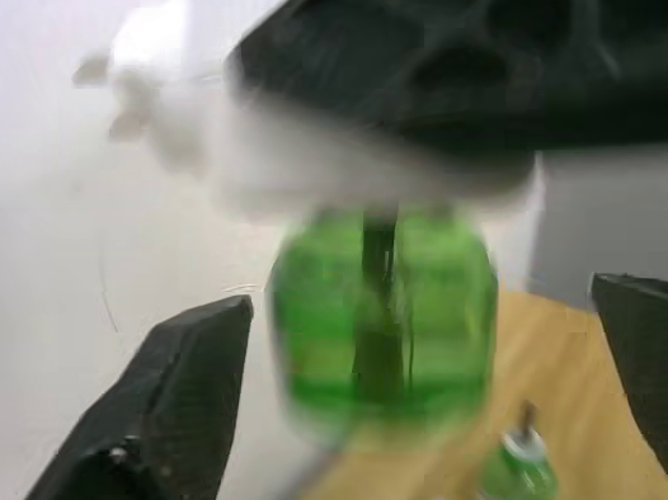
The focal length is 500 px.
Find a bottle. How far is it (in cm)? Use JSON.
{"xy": [517, 480], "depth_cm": 28.6}
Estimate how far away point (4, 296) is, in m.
0.154
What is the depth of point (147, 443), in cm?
6.1
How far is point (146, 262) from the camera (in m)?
0.193
